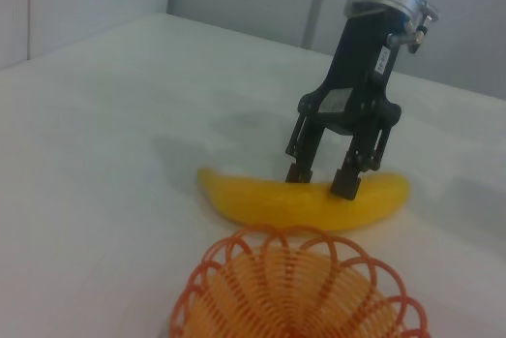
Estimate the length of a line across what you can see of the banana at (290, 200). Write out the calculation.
Physical span ≈ 16.3 cm
Endpoints: (208, 198), (404, 203)
Span in pixels = √((404 - 208)² + (203 - 198)²) = 196 px
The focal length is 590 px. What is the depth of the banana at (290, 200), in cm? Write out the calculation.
Depth = focal length · physical span / span in pixels = 590 · 16.3 / 196 = 49.1 cm
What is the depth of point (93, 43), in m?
0.79
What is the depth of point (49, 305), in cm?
35.0
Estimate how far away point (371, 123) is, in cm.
43.6
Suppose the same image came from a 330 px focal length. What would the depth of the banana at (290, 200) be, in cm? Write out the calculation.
Depth = focal length · physical span / span in pixels = 330 · 16.3 / 196 = 27.4 cm
